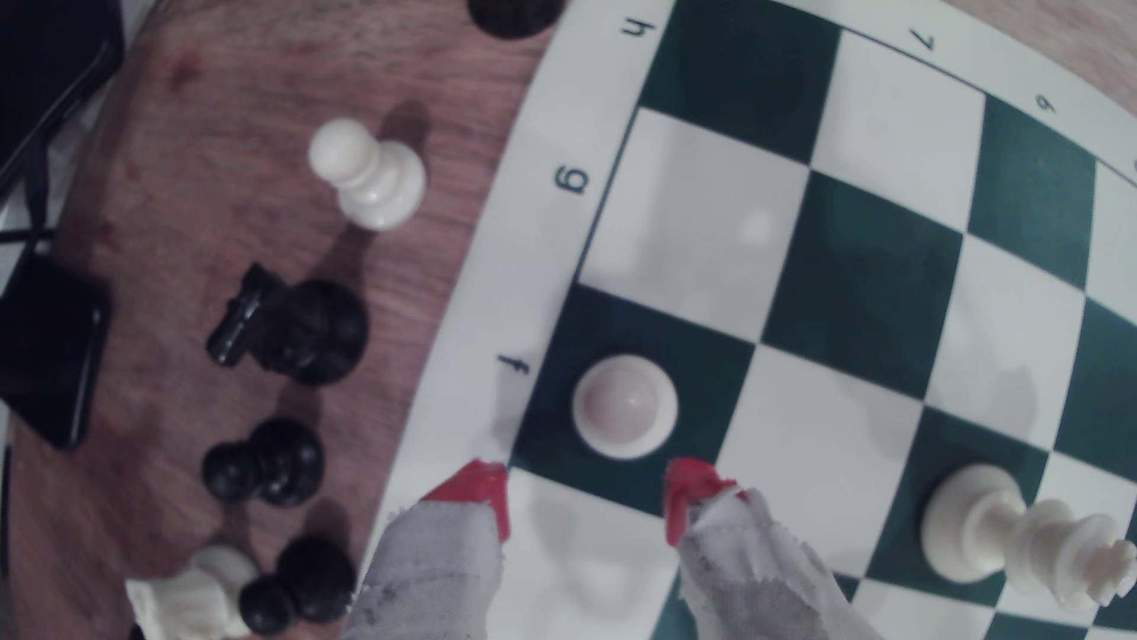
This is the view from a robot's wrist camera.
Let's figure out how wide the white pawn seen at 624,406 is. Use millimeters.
~19 mm

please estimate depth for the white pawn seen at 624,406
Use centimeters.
~12.7 cm

